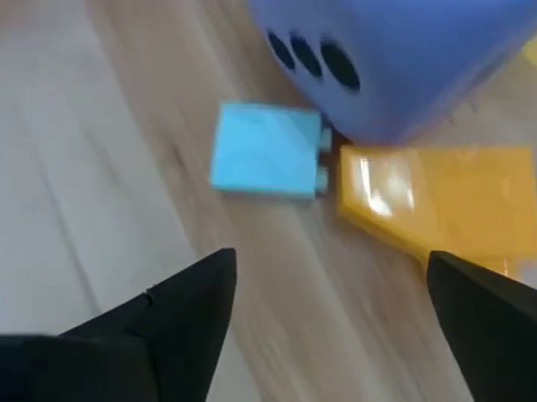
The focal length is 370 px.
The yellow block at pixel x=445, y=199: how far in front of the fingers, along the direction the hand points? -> around 14 millimeters
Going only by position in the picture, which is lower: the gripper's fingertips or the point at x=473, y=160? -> the gripper's fingertips
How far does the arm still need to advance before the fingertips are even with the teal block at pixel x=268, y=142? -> around 40 millimeters
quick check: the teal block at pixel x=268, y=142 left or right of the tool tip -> left
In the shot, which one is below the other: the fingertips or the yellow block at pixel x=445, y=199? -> the fingertips
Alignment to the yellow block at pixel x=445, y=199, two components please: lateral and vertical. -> 36 millimeters right and 15 millimeters up
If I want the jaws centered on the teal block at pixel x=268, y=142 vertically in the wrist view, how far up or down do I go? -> 29 millimeters up
